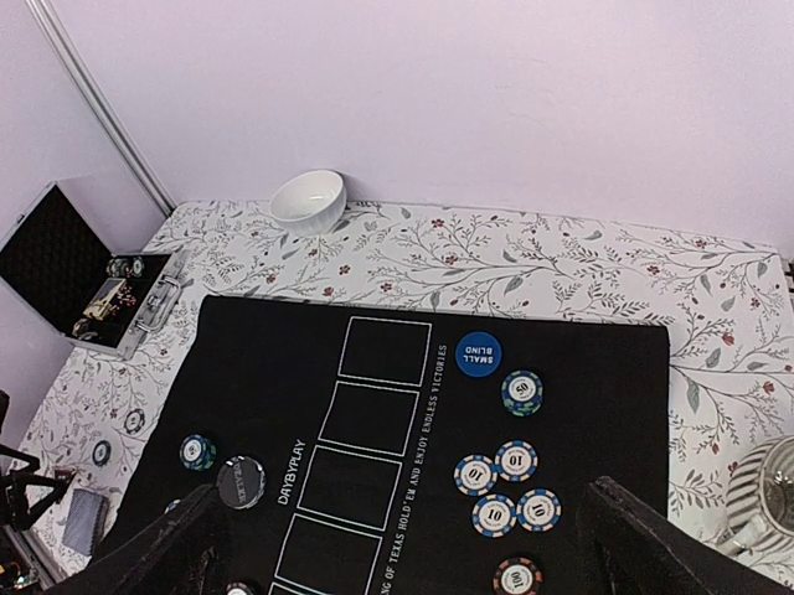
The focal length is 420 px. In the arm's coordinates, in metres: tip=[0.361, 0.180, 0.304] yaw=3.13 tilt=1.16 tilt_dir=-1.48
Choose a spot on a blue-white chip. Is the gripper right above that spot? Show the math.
Blue-white chip: at (475, 471)
Spot straight below the gripper: (483, 567)
Gap right in the image ≈ 0.001 m
Gap up in the image ≈ 0.091 m
Image right, in the arm's axes = (cos(yaw), sin(yaw)) = (cos(3.13), sin(3.13)) = (-1.000, 0.012)
Image up, in the arm's axes = (-sin(yaw), cos(yaw)) = (-0.012, -1.000)
Move = gap right * image right + gap up * image up = 0.001 * (-1.000, 0.012) + 0.091 * (-0.012, -1.000) = (-0.002, -0.091) m
New position = tip + move = (0.361, 0.180) + (-0.002, -0.091) = (0.359, 0.089) m
Distance to move = sqrt((-0.002)^2 + (-0.091)^2) = 0.091 m
Lined up (within 0.02 m)? 0.091 >= 0.02, so no
